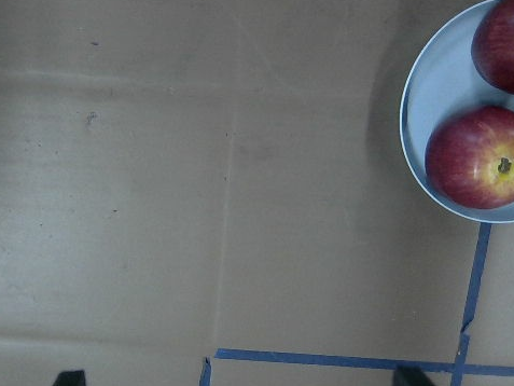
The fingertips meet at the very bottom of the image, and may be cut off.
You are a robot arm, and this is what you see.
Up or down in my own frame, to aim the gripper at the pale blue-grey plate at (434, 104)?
Up.
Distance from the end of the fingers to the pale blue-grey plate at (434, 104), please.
Roughly 34.4 cm.
